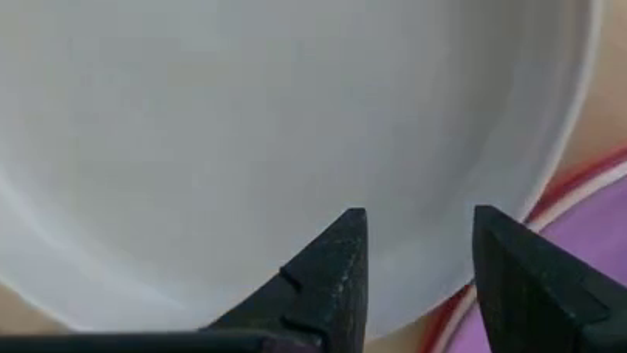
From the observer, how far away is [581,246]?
13.2 cm

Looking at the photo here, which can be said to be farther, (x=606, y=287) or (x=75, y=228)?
(x=75, y=228)

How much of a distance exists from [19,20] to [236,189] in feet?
0.309

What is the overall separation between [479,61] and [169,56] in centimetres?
10.2

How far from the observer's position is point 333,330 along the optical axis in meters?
0.063

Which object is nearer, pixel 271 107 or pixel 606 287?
pixel 606 287

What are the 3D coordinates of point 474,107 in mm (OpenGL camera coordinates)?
(49, 21, -148)

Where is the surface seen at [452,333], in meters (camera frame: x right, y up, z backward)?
(0.037, -0.041, -0.132)

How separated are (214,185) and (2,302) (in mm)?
281

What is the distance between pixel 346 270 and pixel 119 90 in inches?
5.31

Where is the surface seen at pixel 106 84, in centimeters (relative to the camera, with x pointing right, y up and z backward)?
(-7.1, 3.2, -18.2)

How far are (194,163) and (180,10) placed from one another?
0.052 meters

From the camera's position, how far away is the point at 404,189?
159 millimetres

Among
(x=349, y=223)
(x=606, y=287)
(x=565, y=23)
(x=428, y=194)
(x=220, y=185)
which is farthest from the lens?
(x=220, y=185)

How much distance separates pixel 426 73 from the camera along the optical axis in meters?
0.152

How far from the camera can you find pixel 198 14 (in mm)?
167

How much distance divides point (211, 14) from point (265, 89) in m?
0.030

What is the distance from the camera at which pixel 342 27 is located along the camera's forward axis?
156 millimetres

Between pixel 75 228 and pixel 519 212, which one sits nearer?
pixel 519 212

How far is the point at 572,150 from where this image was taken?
15.5 centimetres

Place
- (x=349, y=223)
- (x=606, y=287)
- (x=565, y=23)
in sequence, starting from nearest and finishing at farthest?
1. (x=606, y=287)
2. (x=349, y=223)
3. (x=565, y=23)

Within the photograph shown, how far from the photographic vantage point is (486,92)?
146mm

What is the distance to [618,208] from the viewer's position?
0.125 metres
